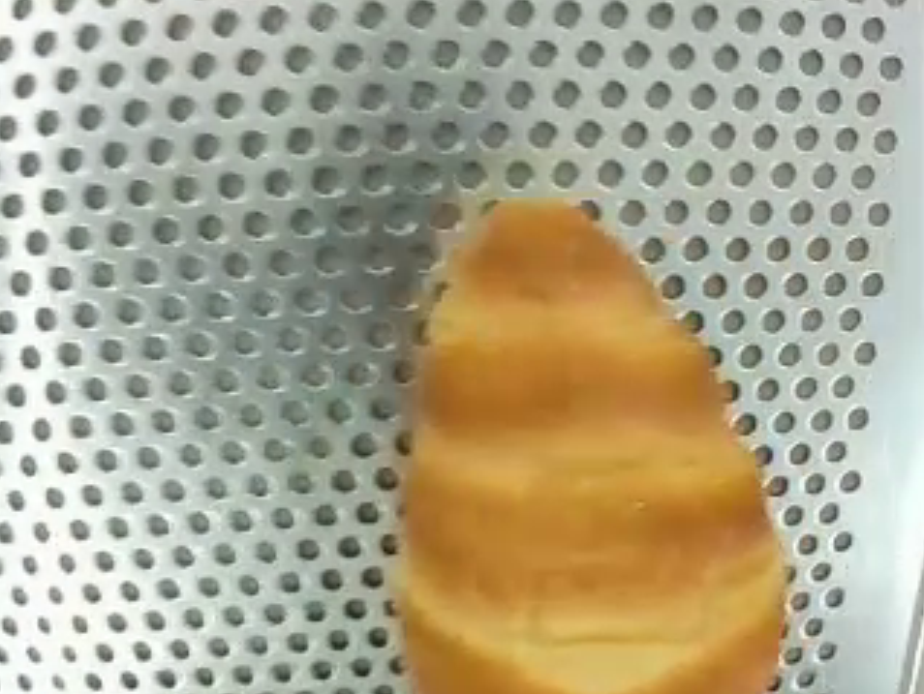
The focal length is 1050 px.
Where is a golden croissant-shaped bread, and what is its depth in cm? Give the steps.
Position in the image: (591, 558)
Edge pixels: (404, 548), (781, 571)
Size in pixels = sqrt((781 - 404)^2 + (571 - 548)^2) = 378 px
Real size: about 6.2 cm
Depth = focal length * real size / size in pixels = 1050 * 6.2 / 378 = 17.2 cm
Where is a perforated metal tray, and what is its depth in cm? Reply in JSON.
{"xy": [62, 161], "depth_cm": 16.3}
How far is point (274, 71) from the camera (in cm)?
16.4
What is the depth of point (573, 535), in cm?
15.6
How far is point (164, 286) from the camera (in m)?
0.174
